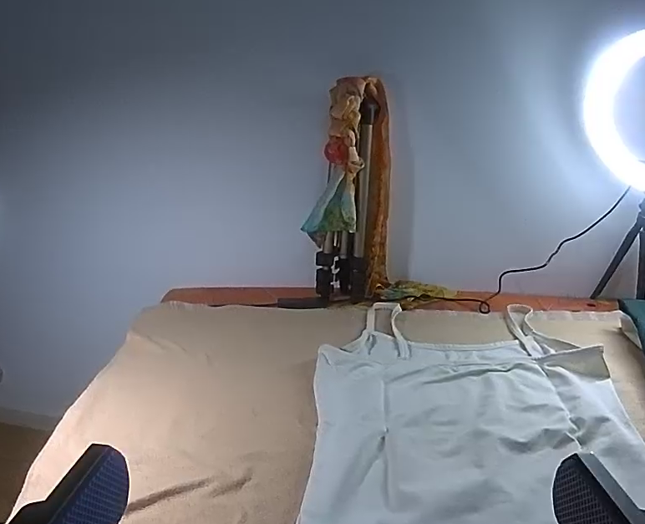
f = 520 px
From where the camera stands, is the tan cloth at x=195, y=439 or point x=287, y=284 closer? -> the tan cloth at x=195, y=439
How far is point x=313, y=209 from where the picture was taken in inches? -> roughly 28.8 in
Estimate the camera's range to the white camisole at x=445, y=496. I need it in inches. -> roughly 15.6 in
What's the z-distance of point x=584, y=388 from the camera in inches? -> roughly 21.5 in
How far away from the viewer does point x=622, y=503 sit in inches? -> roughly 3.0 in
